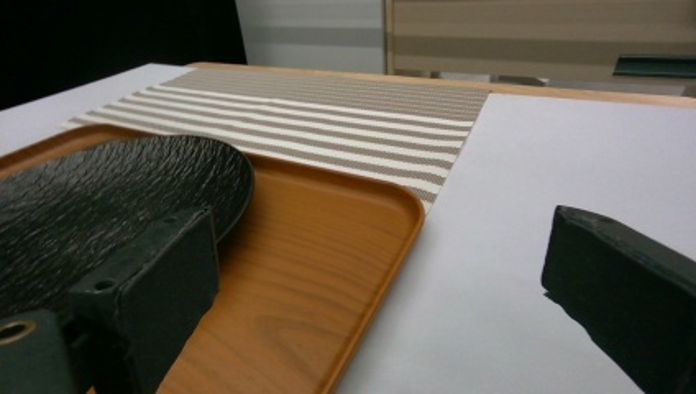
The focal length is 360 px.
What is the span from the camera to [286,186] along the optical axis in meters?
0.264

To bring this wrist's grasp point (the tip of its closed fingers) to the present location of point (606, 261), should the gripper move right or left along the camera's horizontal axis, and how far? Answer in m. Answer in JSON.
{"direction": "right", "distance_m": 0.046}

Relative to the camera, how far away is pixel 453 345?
0.504 feet

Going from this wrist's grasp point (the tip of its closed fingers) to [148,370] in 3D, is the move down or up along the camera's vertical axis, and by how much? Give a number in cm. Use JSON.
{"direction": "down", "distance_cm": 2.3}

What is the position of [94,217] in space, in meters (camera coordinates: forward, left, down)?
(0.237, 0.169, 0.014)

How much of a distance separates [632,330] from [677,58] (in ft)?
4.746

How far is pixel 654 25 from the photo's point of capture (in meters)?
1.060

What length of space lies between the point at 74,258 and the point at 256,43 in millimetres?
1682

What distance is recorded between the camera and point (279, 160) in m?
0.277

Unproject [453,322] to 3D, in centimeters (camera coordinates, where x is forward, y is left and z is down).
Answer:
(16.3, -4.9, 5.8)

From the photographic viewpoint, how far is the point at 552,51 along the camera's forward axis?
121.4 centimetres

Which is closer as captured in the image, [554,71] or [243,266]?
[243,266]

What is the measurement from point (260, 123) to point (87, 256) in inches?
8.14

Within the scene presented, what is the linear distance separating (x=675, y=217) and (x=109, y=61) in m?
1.411

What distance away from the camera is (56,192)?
10.21 inches

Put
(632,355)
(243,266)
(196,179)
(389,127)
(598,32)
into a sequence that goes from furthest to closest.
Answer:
(598,32)
(389,127)
(196,179)
(243,266)
(632,355)

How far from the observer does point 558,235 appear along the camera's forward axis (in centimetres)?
8.8

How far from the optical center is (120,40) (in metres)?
1.158

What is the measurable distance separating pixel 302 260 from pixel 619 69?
139.7 centimetres

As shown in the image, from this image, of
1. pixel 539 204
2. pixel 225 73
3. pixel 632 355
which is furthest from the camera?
pixel 225 73

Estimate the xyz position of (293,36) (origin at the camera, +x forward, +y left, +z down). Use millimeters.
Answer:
(1586, 243, -711)

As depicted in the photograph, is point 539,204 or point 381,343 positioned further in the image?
point 539,204

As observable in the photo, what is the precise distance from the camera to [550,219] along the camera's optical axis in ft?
0.703

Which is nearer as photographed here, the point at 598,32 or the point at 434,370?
the point at 434,370

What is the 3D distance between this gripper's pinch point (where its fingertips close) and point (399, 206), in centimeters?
12.0

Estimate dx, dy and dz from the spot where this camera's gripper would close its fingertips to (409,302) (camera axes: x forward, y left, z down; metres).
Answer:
(0.061, -0.021, 0.045)
